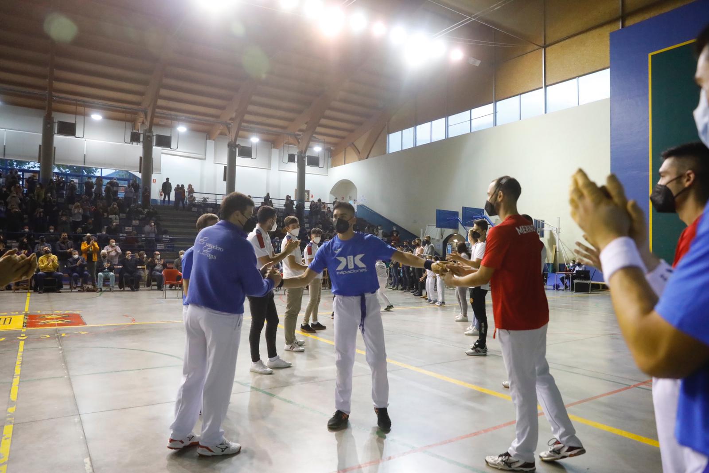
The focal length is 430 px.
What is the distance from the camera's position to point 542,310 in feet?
10.6

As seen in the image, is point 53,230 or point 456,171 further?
point 456,171

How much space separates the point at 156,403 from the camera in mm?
4410

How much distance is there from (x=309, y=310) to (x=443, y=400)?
4249mm

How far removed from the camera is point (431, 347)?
7270 millimetres

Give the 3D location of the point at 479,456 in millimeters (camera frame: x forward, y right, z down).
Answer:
(3334, 964, 1694)

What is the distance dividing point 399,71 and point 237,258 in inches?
982

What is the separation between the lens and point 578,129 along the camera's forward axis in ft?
60.8

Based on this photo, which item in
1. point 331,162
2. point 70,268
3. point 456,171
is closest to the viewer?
point 70,268

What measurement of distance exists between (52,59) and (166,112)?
22.1 feet

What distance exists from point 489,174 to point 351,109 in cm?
1144

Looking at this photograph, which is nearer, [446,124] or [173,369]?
[173,369]

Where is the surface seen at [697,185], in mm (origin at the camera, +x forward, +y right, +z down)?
(1662, 1315, -195)

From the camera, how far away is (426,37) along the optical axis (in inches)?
815

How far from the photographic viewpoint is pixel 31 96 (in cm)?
2431

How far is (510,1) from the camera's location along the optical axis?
19.3 metres

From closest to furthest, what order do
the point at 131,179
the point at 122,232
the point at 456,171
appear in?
the point at 122,232 < the point at 456,171 < the point at 131,179

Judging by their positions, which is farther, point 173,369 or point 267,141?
point 267,141

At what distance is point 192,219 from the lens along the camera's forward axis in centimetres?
2481

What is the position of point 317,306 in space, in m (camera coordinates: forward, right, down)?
(8.79, -0.75, 1.42)

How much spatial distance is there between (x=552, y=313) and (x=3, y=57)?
25.9 metres

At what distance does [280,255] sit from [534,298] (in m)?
2.54

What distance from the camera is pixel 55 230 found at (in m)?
17.8
